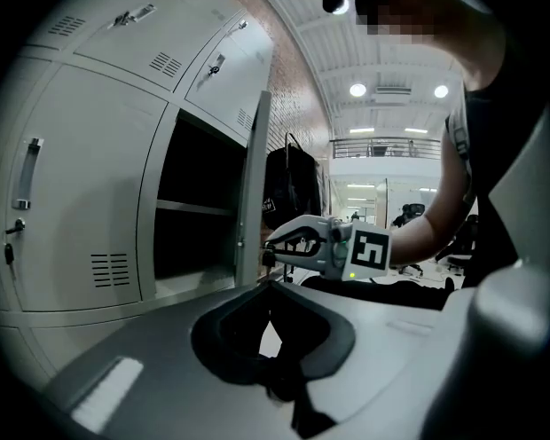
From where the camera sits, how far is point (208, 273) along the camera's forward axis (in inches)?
14.66

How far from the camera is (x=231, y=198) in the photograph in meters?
0.45

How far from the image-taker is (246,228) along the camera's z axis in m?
0.31

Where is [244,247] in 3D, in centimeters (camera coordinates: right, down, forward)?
(-7.3, 6.7, 31.0)

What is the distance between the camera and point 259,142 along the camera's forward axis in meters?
0.31

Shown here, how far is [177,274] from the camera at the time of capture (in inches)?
12.32

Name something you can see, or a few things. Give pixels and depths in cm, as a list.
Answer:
- door (253, 191): 30.7 cm

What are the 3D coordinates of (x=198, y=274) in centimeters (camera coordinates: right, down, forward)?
(-22.8, 16.2, 34.9)

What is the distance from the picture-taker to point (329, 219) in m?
0.21

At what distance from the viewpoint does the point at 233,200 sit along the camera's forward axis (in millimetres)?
439

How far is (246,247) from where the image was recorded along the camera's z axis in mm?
310
